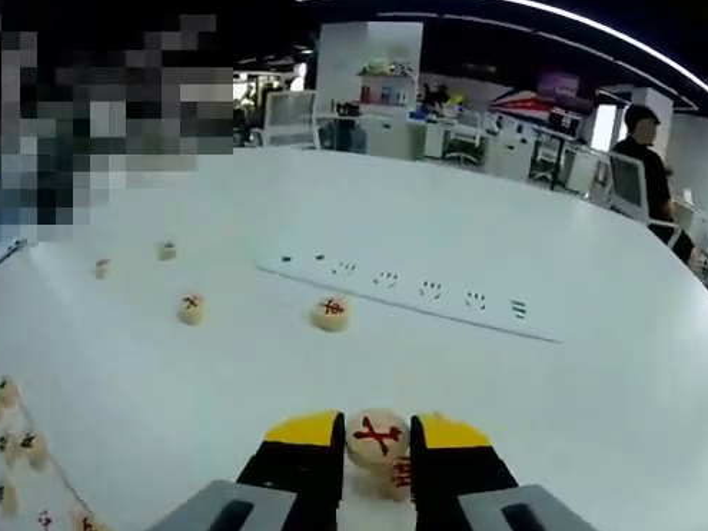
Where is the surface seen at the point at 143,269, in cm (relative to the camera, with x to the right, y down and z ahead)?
(-24.3, 0.3, 28.7)

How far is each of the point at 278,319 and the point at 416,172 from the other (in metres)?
0.54

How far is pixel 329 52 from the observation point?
12.373ft

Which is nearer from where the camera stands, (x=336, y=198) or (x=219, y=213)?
(x=219, y=213)

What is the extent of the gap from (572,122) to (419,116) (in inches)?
70.40

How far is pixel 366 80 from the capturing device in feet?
10.76

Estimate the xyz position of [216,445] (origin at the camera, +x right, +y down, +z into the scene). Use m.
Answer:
(-0.080, 0.101, 0.136)

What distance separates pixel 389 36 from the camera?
3050 millimetres

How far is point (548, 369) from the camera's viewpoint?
0.18 metres

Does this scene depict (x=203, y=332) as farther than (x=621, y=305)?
No

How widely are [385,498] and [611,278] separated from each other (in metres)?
0.39

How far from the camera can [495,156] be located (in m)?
2.45

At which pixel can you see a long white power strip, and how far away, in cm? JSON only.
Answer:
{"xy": [406, 294], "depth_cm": 26.5}

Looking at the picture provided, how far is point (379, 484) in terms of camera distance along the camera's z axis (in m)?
0.12

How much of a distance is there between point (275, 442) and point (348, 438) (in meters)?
0.03

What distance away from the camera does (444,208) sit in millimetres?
461

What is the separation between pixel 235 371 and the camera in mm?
185

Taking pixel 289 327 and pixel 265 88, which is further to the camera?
pixel 265 88
